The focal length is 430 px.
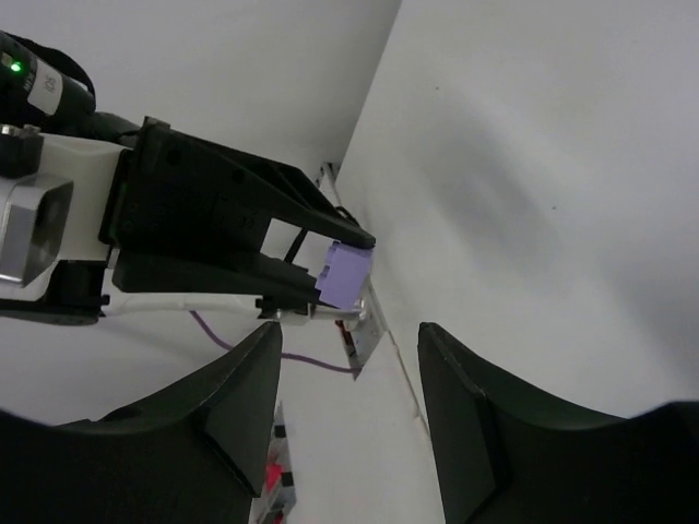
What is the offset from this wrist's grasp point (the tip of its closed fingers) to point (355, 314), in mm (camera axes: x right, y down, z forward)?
(0, 52, 518)

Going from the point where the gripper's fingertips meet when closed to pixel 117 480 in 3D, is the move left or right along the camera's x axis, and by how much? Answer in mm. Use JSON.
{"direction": "left", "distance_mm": 26}

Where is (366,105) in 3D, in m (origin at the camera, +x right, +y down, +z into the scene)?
(0.015, -0.274, 0.726)

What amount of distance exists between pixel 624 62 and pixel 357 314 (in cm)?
46.0

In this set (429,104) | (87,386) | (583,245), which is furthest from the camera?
(87,386)

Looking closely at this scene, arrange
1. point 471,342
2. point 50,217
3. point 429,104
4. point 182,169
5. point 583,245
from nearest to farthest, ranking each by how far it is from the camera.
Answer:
point 50,217
point 182,169
point 583,245
point 471,342
point 429,104

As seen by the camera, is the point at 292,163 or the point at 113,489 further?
the point at 292,163

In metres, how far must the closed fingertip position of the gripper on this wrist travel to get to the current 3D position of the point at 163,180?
0.129

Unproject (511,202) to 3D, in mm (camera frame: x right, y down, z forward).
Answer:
(146, -61, 405)

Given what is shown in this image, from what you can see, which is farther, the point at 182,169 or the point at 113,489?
the point at 182,169

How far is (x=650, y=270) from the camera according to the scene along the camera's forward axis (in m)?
0.284

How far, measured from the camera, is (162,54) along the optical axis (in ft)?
2.251

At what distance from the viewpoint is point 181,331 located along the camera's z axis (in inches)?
43.05

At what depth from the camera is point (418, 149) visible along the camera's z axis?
56.3 centimetres

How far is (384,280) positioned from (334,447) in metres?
0.313

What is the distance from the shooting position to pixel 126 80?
70.0cm

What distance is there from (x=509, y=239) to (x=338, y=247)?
0.234m

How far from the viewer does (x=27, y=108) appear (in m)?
0.214

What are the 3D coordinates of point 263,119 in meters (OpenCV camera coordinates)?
(-0.176, -0.278, 0.805)

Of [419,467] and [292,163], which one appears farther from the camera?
[292,163]

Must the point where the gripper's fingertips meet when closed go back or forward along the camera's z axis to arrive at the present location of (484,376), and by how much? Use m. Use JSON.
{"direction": "back", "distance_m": 0.055}

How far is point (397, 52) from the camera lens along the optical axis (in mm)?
638

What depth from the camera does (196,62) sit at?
0.707 m

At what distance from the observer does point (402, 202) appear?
59.3 centimetres

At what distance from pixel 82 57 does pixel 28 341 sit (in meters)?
0.698

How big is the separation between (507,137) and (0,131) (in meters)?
0.388

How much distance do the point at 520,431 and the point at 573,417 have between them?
1.2 cm
